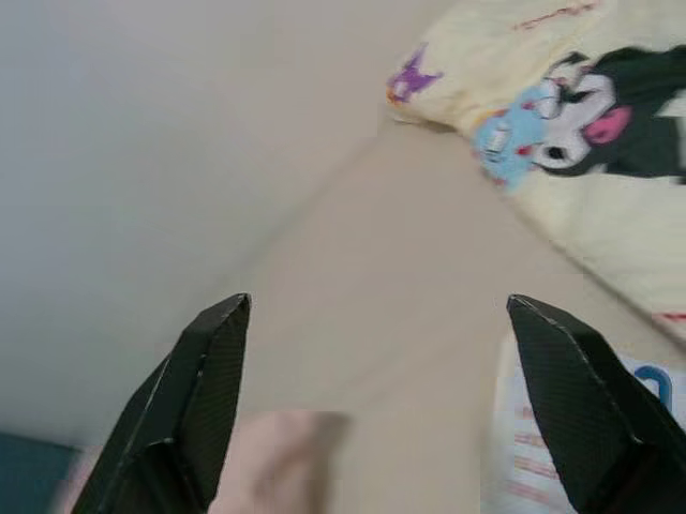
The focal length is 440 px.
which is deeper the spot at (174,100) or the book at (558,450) the spot at (174,100)
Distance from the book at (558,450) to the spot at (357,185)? 772 mm
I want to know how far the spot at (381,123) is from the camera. 850 mm
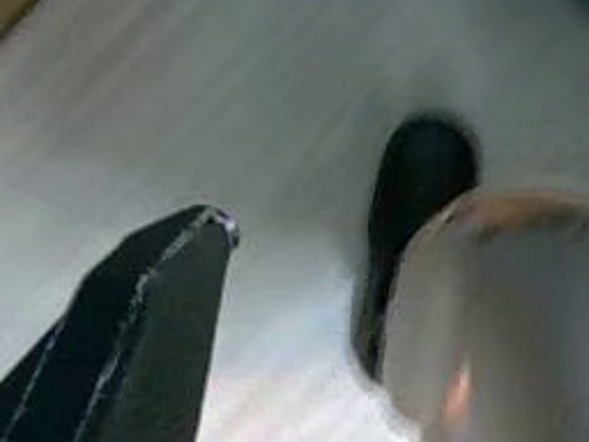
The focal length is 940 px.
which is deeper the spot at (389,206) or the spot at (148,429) the spot at (389,206)
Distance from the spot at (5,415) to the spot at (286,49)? 559 mm
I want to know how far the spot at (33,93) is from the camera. 634 mm
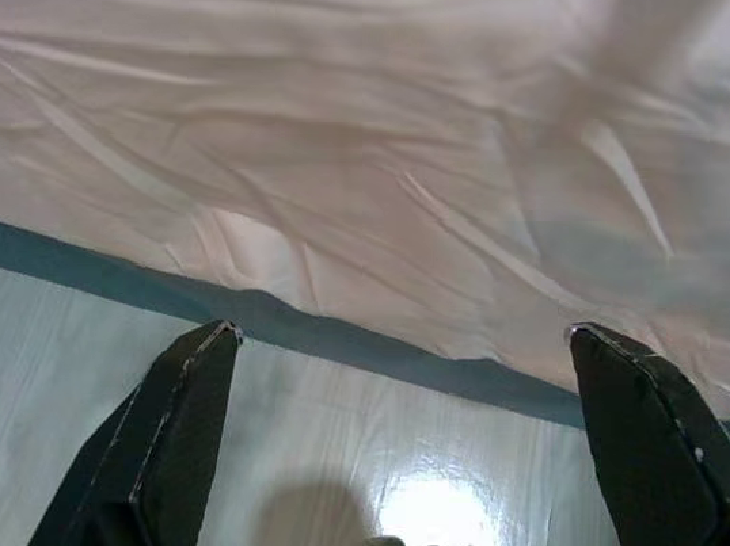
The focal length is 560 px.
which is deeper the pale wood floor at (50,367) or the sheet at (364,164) the pale wood floor
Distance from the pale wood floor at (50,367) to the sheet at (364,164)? 488 mm
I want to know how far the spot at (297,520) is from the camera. 500 mm
